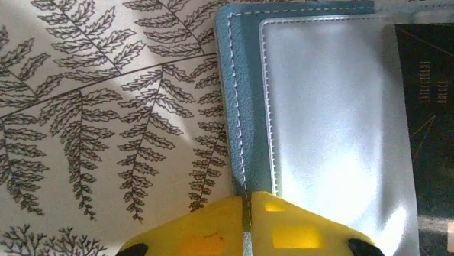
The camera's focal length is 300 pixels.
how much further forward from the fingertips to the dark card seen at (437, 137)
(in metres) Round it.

0.02

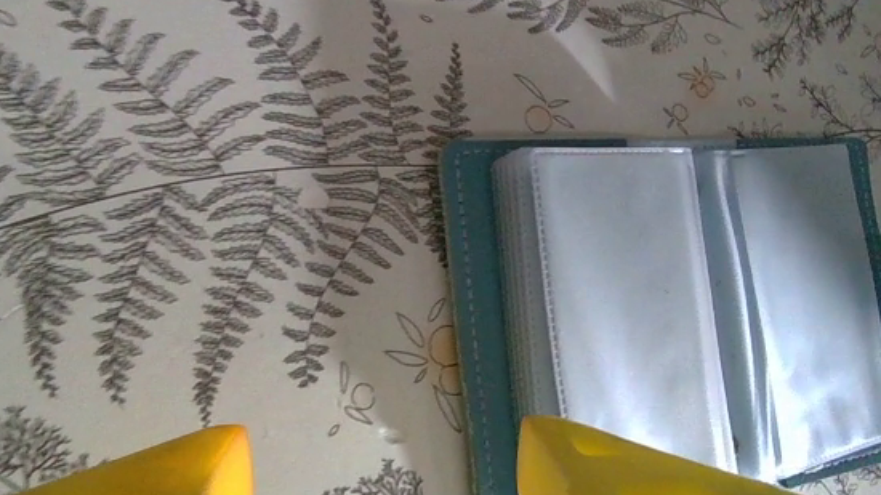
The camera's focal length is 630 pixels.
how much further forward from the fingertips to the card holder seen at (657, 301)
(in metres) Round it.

0.07

